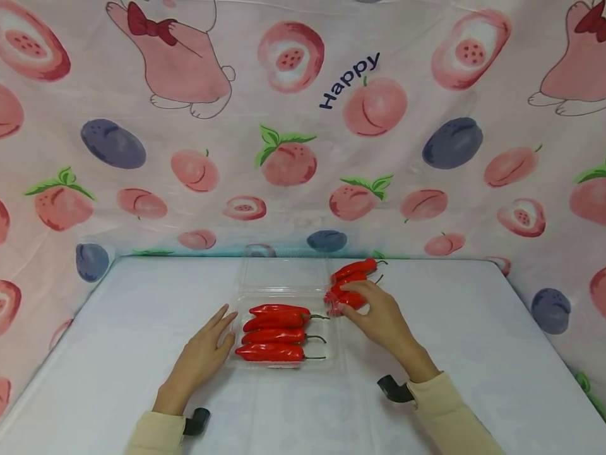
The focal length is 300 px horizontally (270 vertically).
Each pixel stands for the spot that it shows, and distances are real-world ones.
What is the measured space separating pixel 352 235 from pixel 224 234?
1.034 ft

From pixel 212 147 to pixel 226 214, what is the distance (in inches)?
7.20

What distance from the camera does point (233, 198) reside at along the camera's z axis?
0.627m

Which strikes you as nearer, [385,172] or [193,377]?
[193,377]

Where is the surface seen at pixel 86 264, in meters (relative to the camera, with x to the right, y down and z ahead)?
(-0.497, 0.094, 0.686)

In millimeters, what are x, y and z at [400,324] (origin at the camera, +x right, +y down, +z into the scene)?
(151, 167, 473)

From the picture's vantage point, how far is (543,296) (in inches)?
25.57

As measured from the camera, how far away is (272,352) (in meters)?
0.567

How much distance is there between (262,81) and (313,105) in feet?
0.283

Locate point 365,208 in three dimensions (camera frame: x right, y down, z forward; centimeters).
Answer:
(13.6, -4.6, 66.6)

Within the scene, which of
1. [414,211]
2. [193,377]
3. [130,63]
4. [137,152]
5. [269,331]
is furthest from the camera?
[414,211]

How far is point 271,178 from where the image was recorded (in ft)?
1.949

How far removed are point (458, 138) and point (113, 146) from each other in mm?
608

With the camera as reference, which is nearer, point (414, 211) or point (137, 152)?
point (137, 152)

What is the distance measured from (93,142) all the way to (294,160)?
35.4 centimetres

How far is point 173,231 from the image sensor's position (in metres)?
0.709

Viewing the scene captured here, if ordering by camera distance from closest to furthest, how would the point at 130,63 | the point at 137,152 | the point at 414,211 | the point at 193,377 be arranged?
the point at 130,63
the point at 193,377
the point at 137,152
the point at 414,211

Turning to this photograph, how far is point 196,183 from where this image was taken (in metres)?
0.592

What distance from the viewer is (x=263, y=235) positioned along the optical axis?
75.8cm

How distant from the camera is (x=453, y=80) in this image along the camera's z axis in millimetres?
451

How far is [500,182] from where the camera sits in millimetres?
617

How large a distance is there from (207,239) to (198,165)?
26.1 cm
